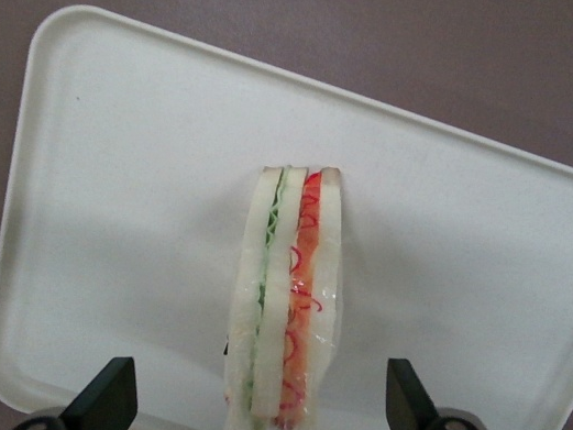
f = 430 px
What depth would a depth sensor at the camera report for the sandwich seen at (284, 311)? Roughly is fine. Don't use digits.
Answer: One hundred eighty-three millimetres.
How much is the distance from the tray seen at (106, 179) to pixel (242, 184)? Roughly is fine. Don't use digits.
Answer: Eighty-five millimetres.
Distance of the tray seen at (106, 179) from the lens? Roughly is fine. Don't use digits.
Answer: Two hundred sixty-seven millimetres.
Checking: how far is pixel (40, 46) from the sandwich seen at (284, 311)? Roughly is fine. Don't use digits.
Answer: Two hundred seven millimetres.
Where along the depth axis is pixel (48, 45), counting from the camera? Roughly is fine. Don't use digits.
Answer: Two hundred fifty millimetres.
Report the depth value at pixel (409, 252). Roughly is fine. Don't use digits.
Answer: Two hundred sixty-two millimetres.
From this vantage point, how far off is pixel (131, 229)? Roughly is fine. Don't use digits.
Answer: Two hundred seventy-two millimetres.
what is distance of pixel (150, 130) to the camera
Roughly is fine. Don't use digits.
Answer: Two hundred fifty-nine millimetres.
